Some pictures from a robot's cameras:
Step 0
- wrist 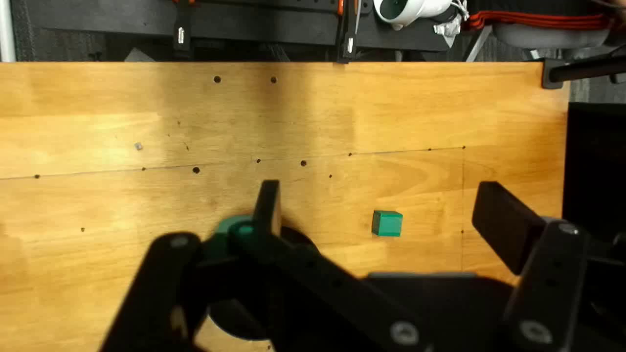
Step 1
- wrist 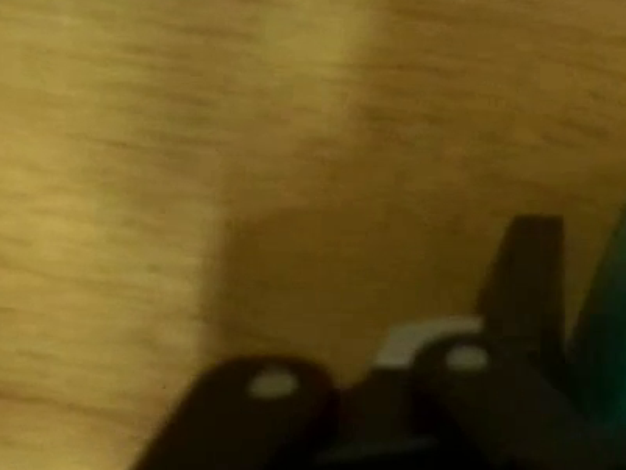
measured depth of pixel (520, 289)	13.7 cm
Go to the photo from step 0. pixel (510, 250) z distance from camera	13.4 cm
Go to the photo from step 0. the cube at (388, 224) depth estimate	63.1 cm
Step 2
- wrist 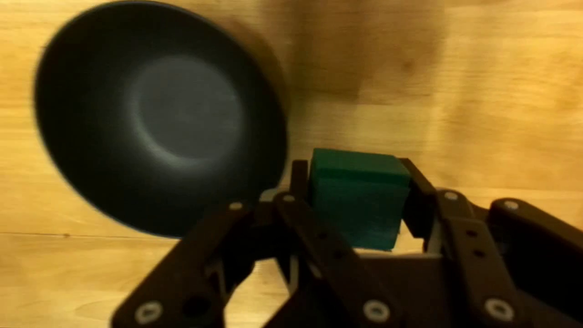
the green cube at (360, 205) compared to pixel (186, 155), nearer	the green cube at (360, 205)
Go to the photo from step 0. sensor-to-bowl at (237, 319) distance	49.9 cm
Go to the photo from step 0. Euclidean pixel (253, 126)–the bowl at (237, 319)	29.1 cm
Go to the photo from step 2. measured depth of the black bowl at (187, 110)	27.0 cm
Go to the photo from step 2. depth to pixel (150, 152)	28.1 cm
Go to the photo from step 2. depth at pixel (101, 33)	21.9 cm
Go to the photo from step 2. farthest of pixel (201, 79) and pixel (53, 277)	pixel (53, 277)
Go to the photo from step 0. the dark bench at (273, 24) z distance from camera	57.5 cm
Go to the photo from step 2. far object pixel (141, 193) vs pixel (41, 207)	pixel (41, 207)
